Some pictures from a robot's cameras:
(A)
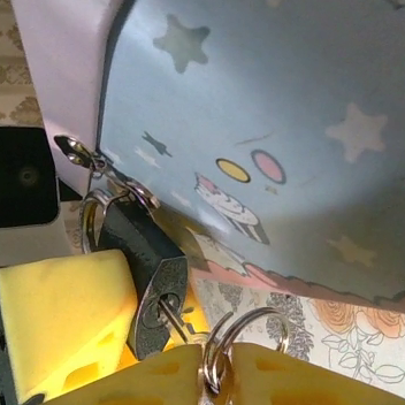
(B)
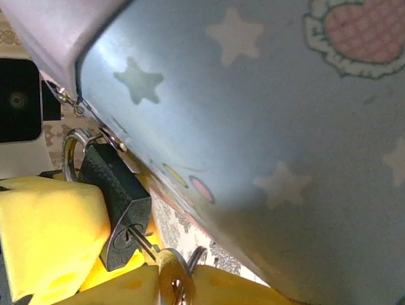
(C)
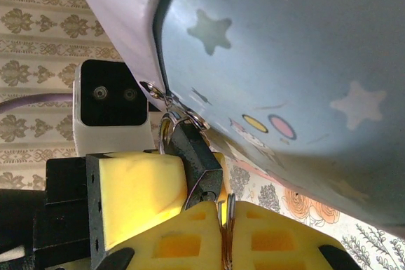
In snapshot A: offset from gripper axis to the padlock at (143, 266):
1.7 centimeters to the left, 1.1 centimeters up
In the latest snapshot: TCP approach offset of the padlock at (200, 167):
0.7 centimeters
